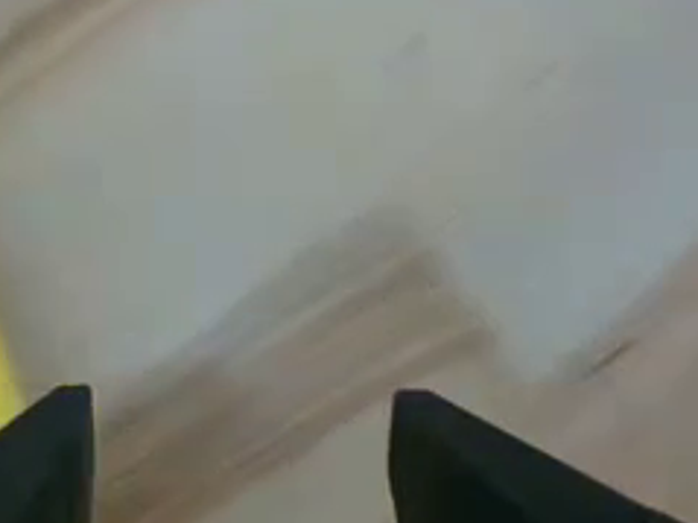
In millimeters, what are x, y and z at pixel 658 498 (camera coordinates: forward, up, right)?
(179, -42, 53)

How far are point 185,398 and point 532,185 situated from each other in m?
0.072

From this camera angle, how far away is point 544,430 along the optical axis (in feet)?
0.566

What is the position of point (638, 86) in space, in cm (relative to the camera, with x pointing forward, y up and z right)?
(18.5, 3.2, 5.1)

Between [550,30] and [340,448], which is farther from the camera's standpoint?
[550,30]

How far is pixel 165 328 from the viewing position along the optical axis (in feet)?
0.489

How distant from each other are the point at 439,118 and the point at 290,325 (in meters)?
0.045

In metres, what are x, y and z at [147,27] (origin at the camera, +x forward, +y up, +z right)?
(0.152, 0.038, -0.033)

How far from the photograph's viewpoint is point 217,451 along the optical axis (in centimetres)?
15.1

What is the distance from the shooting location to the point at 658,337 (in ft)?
0.598

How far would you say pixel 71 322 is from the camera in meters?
0.144

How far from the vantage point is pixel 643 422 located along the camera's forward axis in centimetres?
18.0

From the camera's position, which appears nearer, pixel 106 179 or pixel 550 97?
pixel 106 179

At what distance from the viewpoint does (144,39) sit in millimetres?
152

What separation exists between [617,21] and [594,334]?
57 millimetres

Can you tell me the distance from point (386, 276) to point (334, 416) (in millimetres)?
25

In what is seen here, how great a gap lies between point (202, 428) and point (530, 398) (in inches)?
2.28

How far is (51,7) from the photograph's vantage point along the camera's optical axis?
0.480ft

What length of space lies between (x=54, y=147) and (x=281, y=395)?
0.179 feet

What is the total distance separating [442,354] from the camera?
167 mm
